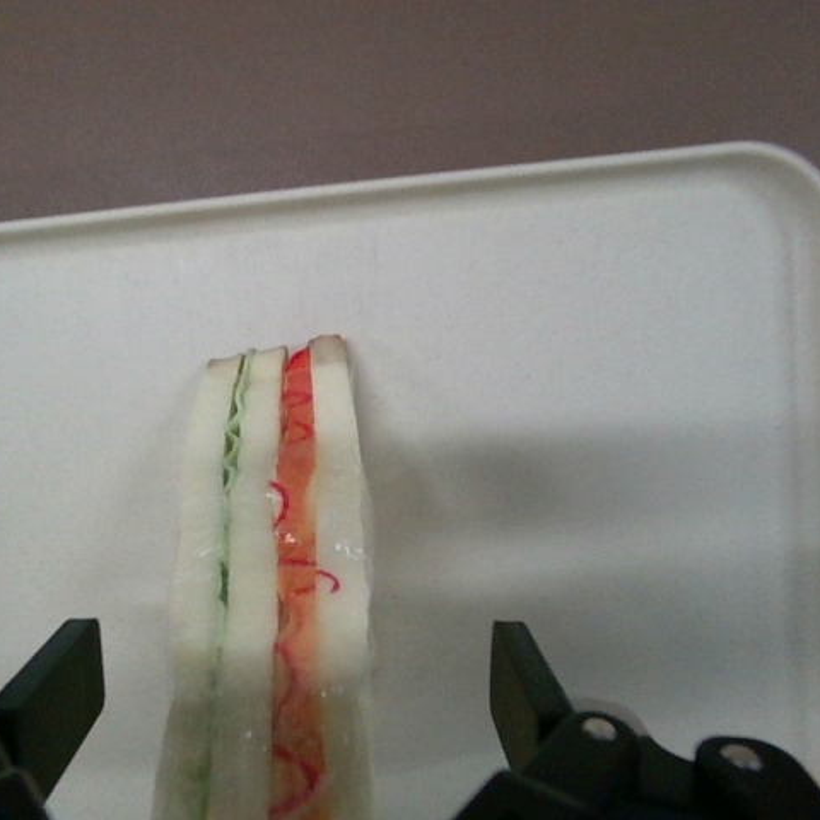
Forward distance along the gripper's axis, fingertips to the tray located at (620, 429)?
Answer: 68 mm.
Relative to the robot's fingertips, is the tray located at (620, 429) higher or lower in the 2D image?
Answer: Higher.
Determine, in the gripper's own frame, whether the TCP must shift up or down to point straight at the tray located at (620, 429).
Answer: Up.
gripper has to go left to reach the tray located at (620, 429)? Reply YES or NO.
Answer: NO.
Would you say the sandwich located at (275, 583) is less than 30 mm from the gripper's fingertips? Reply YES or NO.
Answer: YES.
